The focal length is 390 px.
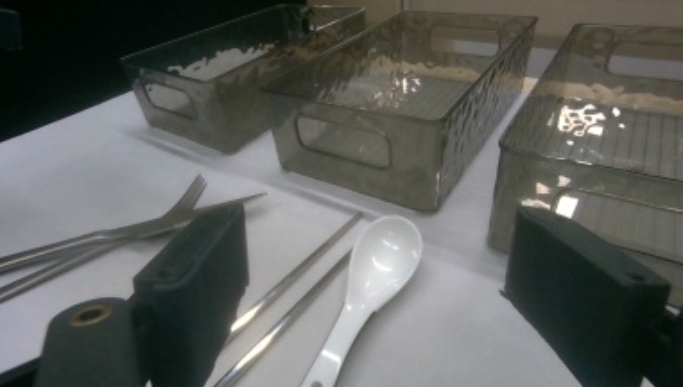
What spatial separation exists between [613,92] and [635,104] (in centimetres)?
2.3

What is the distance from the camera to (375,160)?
28.9cm

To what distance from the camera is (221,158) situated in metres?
0.382

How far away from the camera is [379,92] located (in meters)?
0.467

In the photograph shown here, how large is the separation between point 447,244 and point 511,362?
87mm

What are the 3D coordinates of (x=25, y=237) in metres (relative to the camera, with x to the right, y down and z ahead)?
(-0.253, 0.035, 0.310)

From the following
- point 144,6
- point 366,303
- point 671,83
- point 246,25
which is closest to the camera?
point 366,303

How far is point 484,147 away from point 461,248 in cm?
13.4

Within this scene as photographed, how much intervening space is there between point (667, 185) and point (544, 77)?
0.471 ft

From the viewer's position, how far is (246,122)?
388mm

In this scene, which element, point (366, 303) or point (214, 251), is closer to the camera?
point (214, 251)

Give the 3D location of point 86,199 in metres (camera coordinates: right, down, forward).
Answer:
(-0.226, 0.006, 0.344)

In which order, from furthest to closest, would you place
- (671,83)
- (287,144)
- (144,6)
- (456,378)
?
(144,6) > (671,83) > (287,144) > (456,378)

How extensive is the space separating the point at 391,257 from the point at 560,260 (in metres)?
0.163

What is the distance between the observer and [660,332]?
6.2 cm

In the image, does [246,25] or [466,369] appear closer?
[466,369]

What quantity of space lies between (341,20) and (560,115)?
26.1cm

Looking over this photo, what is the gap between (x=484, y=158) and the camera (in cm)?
34.0

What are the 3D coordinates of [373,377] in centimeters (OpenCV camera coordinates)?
(1.6, 9.2, 19.3)

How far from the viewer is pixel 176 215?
0.992 ft

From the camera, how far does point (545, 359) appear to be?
19.2cm

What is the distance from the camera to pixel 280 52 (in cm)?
39.6
